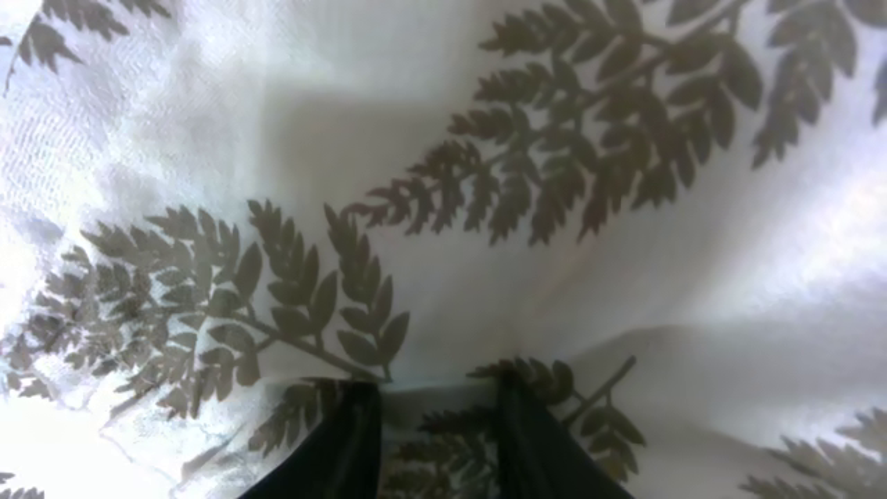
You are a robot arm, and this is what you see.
How far are the gripper fingertips from the fabric seen at (410, 194)?
A) 1.1 cm B) 2.3 cm C) 4.7 cm
=> C) 4.7 cm
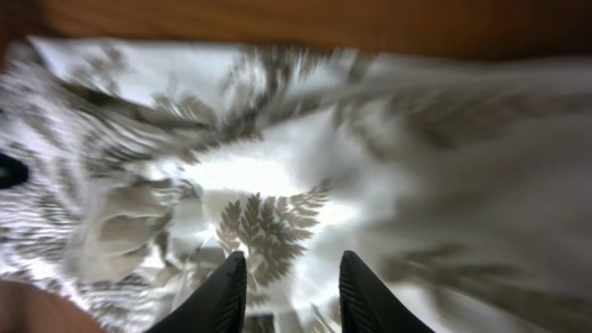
How far are the gripper fingertips from the fabric seen at (202, 116)?
A) 4.1 cm B) 12.6 cm C) 2.3 cm D) 7.2 cm
=> B) 12.6 cm
